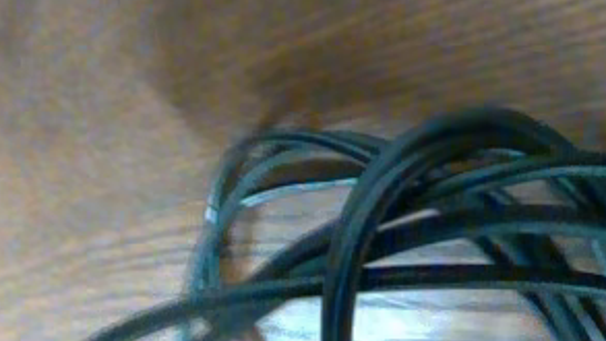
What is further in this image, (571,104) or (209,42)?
(209,42)

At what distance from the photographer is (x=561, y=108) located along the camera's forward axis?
0.367ft

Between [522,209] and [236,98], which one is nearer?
[522,209]

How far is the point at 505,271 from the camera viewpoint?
0.343 ft

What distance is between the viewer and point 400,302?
0.147 meters

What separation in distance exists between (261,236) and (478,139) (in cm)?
7.9

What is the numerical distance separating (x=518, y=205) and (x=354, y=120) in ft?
0.156

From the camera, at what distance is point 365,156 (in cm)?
13.8

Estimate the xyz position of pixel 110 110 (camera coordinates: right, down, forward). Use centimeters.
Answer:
(-5.7, -1.8, 20.4)

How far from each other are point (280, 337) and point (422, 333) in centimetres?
4.7

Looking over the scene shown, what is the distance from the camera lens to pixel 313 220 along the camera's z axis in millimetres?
158

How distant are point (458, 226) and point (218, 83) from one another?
85 mm

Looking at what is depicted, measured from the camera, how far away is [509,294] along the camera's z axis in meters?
0.127

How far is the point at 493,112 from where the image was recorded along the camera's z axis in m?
0.111

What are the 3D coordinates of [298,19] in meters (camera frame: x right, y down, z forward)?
(-0.001, -0.033, 0.146)

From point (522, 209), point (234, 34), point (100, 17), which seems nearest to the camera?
point (522, 209)

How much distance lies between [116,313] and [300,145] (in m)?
0.114

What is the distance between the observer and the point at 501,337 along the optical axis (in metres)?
0.132

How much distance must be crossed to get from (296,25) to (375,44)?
0.021 metres

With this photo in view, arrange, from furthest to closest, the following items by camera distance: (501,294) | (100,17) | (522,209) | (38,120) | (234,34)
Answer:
(38,120) > (100,17) > (234,34) > (501,294) > (522,209)

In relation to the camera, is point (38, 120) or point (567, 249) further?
point (38, 120)

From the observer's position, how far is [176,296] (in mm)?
205

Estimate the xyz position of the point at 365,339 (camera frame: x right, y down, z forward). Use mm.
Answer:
(15, 39, 157)
